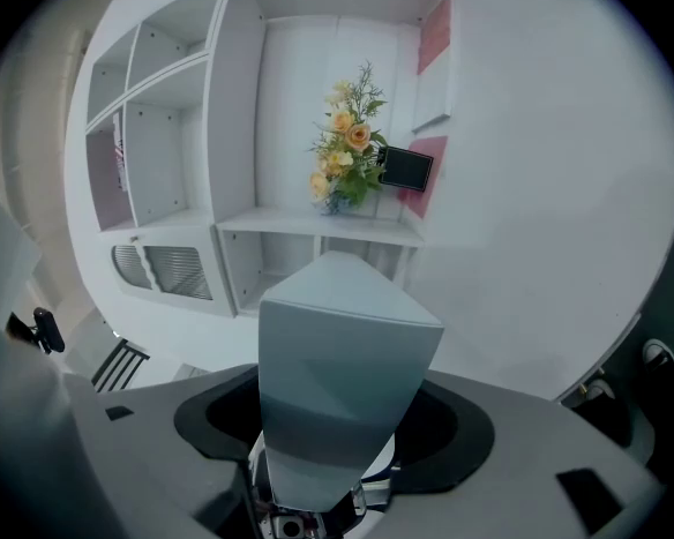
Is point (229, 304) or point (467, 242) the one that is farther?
point (229, 304)

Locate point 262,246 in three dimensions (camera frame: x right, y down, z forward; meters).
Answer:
(-0.307, -0.097, 0.684)

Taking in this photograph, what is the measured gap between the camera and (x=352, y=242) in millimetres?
674

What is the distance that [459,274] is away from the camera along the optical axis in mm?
279

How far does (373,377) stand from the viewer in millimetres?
54

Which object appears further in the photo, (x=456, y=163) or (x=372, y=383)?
(x=456, y=163)

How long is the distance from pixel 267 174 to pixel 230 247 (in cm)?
30.7

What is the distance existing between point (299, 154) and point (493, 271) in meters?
0.62

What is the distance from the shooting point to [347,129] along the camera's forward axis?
0.25 meters

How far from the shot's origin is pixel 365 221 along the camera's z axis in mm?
526

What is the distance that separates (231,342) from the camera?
3.499 feet

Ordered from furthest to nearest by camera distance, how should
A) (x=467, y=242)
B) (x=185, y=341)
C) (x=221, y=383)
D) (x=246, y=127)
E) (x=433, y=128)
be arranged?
(x=185, y=341) → (x=246, y=127) → (x=433, y=128) → (x=467, y=242) → (x=221, y=383)

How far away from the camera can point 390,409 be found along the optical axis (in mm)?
57

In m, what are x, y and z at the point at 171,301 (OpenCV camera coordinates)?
(-0.639, 0.116, 0.510)

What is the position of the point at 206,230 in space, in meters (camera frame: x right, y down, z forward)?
(-0.331, -0.104, 0.376)

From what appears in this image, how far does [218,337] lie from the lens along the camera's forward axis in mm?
1047

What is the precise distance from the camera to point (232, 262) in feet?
1.53

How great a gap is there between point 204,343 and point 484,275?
1643 mm

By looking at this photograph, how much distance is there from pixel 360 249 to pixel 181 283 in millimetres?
668

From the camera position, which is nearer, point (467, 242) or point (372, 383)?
point (372, 383)

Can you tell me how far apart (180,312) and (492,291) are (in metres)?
1.52

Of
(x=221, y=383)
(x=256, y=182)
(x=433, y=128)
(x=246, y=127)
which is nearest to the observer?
(x=221, y=383)

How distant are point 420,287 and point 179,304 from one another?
81.4 cm
